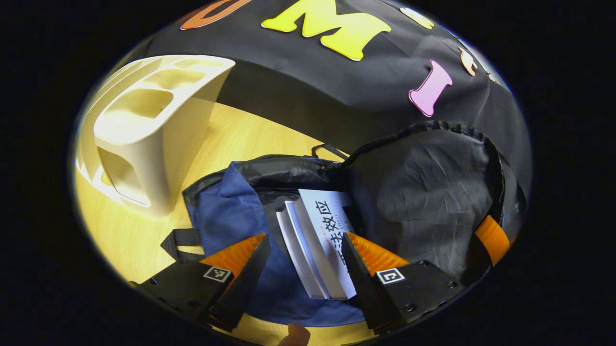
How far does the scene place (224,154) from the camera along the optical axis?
26.9cm

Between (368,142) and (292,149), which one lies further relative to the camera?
(368,142)

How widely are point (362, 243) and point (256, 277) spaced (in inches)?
3.81

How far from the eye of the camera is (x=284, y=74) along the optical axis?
344 millimetres

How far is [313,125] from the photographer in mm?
502

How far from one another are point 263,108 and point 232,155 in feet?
0.82

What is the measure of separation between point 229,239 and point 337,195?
16.0cm

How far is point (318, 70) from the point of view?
1.127 ft

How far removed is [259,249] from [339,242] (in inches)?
3.78

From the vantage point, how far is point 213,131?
0.29 m

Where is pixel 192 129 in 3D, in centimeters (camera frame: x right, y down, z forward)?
(-14.9, -6.7, 14.8)

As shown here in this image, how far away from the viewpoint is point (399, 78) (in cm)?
32.9

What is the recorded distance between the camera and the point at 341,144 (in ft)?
1.90

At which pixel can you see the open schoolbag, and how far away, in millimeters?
[231, 216], 166 millimeters

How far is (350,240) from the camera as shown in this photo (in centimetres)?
12.3

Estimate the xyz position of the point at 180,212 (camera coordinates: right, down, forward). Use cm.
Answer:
(-16.9, 5.7, 14.5)

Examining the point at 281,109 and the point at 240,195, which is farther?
the point at 281,109

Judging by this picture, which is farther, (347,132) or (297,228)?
(347,132)
